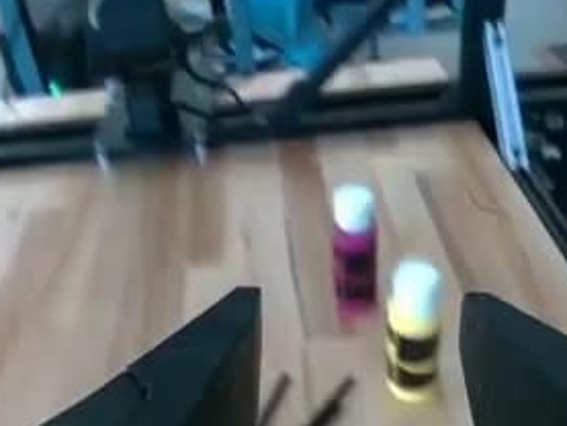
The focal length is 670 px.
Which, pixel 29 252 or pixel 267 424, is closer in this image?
pixel 267 424

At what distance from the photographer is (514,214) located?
59.4cm

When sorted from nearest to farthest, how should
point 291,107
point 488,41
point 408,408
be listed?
point 408,408 → point 488,41 → point 291,107

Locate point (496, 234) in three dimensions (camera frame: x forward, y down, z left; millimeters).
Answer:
(572, 19, -186)

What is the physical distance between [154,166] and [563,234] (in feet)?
1.363

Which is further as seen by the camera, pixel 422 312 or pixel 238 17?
pixel 238 17

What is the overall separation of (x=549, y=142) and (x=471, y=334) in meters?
0.713

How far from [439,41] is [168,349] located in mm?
2377

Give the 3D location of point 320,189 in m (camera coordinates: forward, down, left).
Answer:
(0.655, -0.023, -0.037)

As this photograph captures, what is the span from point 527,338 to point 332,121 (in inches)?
25.97

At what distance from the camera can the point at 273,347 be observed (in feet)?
1.605

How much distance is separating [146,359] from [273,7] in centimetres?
220.8

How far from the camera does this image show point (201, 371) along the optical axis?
7.6 cm

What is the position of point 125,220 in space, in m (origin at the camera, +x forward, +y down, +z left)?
(0.641, 0.007, 0.151)

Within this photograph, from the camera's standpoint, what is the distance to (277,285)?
54.3 cm

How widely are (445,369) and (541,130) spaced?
0.395 metres

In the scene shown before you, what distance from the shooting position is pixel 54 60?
76.88 inches

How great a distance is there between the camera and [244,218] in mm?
627

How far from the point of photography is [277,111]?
0.724 meters

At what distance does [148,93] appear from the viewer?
70.6 cm

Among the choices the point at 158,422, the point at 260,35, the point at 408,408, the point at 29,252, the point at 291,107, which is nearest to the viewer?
the point at 158,422

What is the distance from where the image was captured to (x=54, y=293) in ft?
1.842
